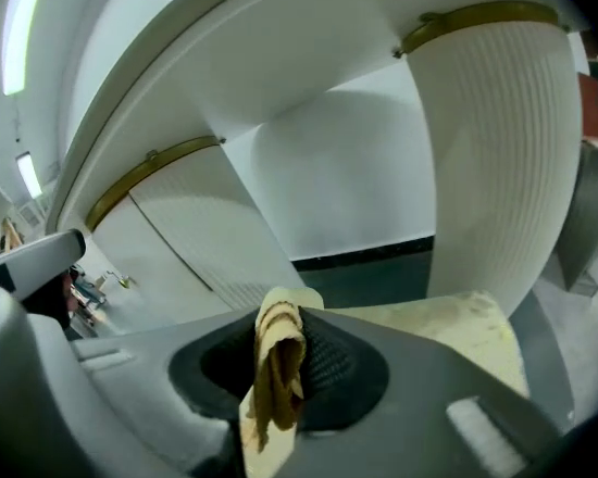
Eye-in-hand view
z offset pixel column 406, row 253 from pixel column 169, row 262: 49.3 centimetres
pixel column 236, row 149 observed depth: 55.7 centimetres
lens-to-pixel column 350, row 213 distance: 65.6 centimetres
